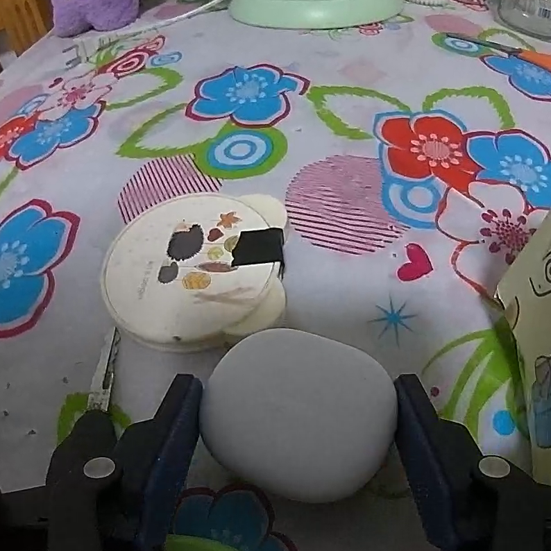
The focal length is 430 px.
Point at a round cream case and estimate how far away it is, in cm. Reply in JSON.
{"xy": [189, 287], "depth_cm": 15.5}
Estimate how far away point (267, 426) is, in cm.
10.5
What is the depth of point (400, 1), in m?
0.35
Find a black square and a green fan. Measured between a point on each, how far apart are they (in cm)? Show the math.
Black square: pixel (259, 247), depth ≈ 16.5 cm
Green fan: pixel (314, 3), depth ≈ 31.8 cm
Difference in the image plane ≈ 22.9 cm
Depth difference = 31.8 − 16.5 = 15.3 cm
Distance = √(difference in the image plane² + depth difference²) = √(22.9² + 15.3²) = 27.5 cm
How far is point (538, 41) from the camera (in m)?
0.32
